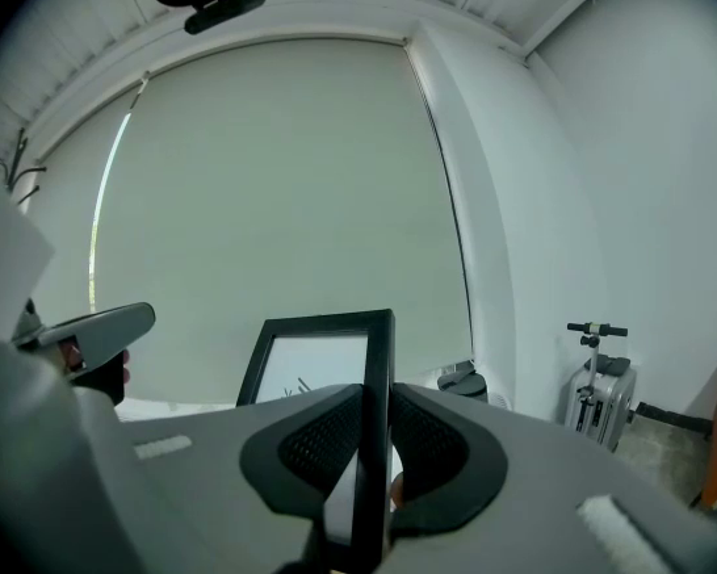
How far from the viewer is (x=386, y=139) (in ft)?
2.35

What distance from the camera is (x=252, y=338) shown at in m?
0.61

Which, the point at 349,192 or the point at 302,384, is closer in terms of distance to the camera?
the point at 302,384

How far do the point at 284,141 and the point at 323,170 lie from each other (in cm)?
21.4

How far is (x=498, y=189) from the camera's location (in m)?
0.55

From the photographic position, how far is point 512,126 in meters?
0.51

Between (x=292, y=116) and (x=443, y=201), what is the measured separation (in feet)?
2.40

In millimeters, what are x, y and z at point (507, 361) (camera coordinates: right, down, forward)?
(531, 272, 572)

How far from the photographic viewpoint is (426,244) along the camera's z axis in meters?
0.71

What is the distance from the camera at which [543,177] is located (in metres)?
0.47

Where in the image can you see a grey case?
(602, 409)

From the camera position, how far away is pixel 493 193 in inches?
21.95

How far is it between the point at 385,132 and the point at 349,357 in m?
0.93

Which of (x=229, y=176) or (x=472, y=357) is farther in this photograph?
(x=472, y=357)

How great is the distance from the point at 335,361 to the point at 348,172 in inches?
29.09

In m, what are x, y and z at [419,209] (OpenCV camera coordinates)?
(0.234, -0.304, 0.718)

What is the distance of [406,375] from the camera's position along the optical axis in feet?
2.22

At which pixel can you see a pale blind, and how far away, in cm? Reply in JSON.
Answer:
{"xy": [282, 176], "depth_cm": 65.4}
